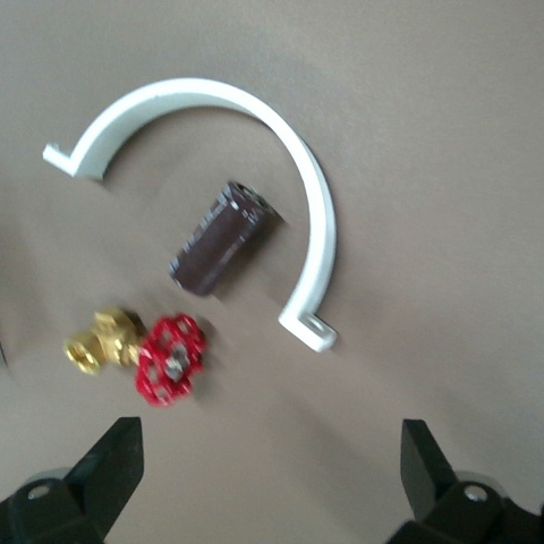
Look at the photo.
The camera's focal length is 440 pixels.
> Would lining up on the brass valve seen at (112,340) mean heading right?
No
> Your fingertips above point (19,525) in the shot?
Yes.
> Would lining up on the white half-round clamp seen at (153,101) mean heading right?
No
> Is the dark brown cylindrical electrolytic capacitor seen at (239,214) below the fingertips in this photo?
No.
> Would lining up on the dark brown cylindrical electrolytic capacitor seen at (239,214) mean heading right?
No
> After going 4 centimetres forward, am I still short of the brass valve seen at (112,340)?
Yes
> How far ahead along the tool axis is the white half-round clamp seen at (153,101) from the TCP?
93 millimetres or so.
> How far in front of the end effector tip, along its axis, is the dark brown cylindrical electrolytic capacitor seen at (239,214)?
The dark brown cylindrical electrolytic capacitor seen at (239,214): 74 millimetres.
